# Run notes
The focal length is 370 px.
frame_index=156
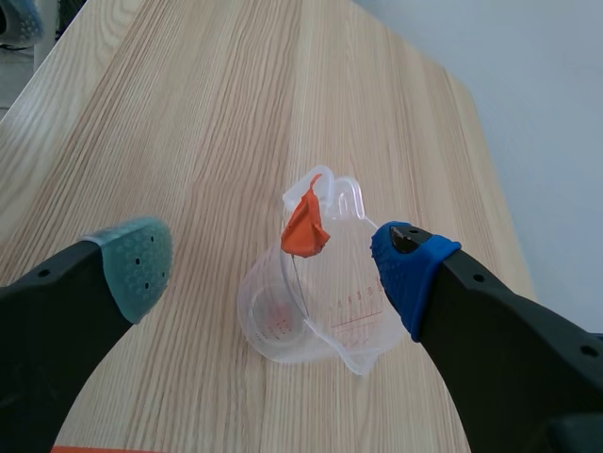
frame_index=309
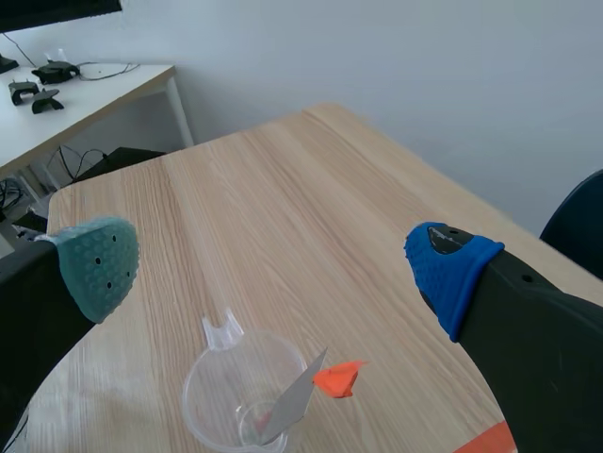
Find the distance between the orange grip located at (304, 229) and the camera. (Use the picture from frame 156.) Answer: 4.5 in
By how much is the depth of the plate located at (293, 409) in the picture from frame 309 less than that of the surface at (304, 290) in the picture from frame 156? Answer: 1.7 in
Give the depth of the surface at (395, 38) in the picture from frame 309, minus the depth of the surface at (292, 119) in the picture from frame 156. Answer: 19.2 in
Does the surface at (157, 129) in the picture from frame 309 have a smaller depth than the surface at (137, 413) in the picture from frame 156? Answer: no
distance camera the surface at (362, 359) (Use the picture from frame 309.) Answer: 14.7 in
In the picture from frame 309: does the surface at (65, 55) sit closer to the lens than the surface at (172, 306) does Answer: no
